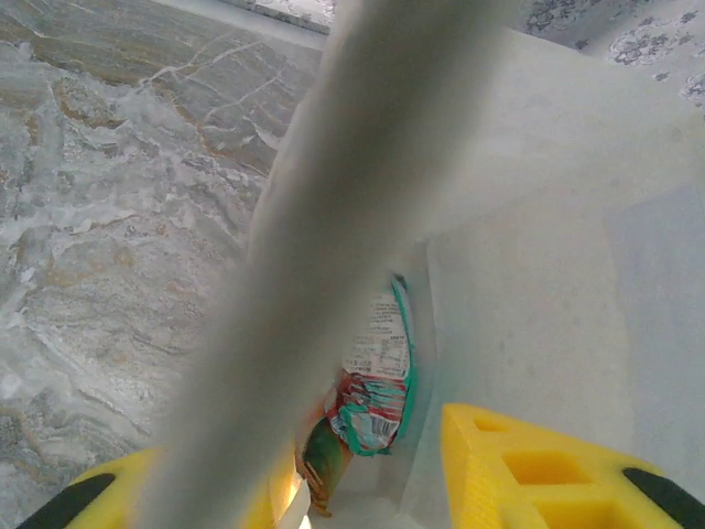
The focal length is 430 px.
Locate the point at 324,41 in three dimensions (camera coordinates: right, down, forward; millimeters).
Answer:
(-33, -221, 425)

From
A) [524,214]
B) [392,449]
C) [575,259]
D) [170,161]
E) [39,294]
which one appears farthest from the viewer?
[392,449]

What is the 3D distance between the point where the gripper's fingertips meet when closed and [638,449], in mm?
159

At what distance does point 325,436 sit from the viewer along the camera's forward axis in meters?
0.280

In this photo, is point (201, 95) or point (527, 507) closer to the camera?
point (527, 507)

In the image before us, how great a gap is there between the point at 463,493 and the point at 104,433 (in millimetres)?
309

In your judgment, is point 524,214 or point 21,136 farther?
point 21,136

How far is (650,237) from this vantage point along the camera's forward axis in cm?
18.5

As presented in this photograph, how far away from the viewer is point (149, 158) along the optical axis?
1.123 ft

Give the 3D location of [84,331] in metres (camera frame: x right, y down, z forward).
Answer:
(-0.196, 0.047, 0.306)

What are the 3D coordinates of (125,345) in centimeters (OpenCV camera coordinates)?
(-17.0, 5.9, 31.4)

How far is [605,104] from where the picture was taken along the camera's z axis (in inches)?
6.68

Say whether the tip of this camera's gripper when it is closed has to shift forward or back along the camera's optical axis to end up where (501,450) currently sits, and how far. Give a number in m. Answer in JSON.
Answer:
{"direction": "back", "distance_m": 0.024}

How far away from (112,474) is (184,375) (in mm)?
282

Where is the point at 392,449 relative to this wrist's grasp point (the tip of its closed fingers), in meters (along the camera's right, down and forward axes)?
(0.029, 0.123, 0.279)

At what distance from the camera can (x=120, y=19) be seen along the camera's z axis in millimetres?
353

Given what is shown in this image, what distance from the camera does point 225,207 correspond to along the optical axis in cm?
35.7

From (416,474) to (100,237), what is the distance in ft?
1.047

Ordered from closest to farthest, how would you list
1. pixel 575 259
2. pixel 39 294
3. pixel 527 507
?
pixel 527 507 < pixel 575 259 < pixel 39 294

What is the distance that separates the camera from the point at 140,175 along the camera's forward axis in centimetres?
33.8

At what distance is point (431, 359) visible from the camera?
0.342 m

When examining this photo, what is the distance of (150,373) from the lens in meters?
0.317

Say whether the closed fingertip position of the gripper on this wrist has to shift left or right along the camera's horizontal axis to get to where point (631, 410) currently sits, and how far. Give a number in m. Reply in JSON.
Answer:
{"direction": "right", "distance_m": 0.120}

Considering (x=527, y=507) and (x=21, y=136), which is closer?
(x=527, y=507)

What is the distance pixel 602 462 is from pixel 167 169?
1.168ft

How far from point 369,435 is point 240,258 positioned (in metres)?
0.174

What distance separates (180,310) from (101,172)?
4.77 inches
